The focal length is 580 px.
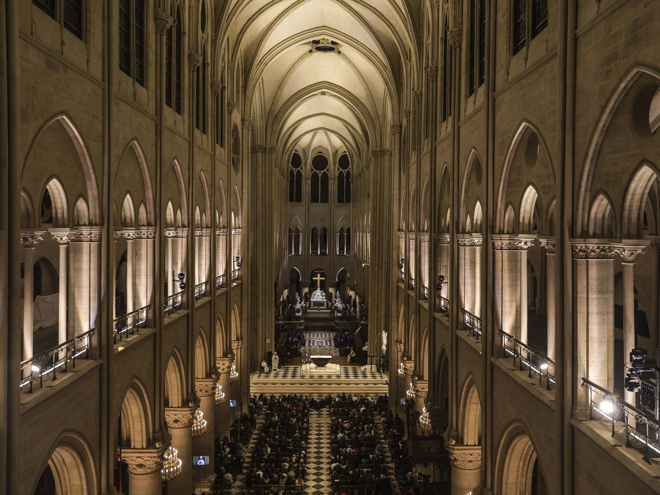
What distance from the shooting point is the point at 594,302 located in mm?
9149

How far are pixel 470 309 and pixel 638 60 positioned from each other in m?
10.4

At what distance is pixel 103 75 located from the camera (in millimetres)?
12245

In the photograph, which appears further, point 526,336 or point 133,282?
point 133,282

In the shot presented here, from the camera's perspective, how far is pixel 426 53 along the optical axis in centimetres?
2231

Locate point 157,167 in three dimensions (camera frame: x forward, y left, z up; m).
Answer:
(16.03, 4.76, 2.21)

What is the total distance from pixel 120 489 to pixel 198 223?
10594 millimetres

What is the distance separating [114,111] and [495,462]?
11453 millimetres

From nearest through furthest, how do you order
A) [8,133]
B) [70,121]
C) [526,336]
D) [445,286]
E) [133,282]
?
[8,133] → [70,121] → [526,336] → [133,282] → [445,286]

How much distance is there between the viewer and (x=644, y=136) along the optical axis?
7.86 meters

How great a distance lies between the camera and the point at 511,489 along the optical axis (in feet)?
42.1

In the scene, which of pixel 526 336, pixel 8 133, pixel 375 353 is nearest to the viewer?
pixel 8 133

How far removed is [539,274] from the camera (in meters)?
24.1

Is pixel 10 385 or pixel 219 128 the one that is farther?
pixel 219 128

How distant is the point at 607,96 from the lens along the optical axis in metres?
7.98

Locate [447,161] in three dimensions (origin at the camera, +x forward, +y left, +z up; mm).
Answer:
(18595, -3784, 2751)

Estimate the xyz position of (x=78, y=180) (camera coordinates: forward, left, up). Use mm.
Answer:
(11605, 5036, 1348)

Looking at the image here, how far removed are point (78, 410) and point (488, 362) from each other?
882 cm

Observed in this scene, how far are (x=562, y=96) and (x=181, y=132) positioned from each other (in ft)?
41.5

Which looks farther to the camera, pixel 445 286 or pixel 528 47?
pixel 445 286

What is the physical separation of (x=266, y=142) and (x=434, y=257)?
23012 millimetres

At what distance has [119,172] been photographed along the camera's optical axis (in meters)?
13.6

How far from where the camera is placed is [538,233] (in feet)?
40.3
